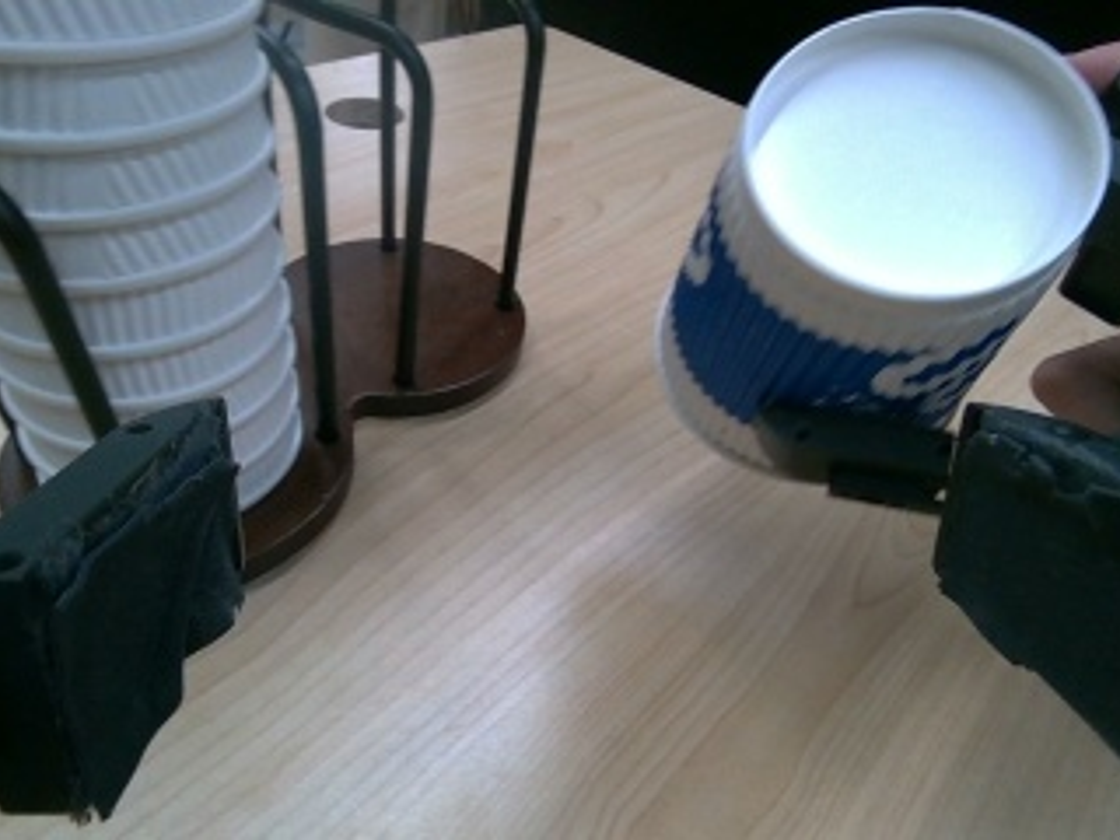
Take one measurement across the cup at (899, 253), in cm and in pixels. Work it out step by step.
Actual span ≈ 5.9 cm
Edge pixels: (722, 170), (1026, 314)
Span in pixels = sqrt((1026 - 722)^2 + (314 - 170)^2) = 336 px
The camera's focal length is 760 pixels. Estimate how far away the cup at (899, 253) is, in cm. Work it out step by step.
Distance from the camera = focal length * actual span / span in pixels = 760 * 5.9 / 336 = 13.3 cm
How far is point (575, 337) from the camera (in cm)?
32.7
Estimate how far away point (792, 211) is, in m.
0.132
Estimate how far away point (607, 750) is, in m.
0.196
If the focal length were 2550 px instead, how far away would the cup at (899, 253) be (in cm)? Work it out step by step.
Distance from the camera = focal length * actual span / span in pixels = 2550 * 5.9 / 336 = 44.8 cm
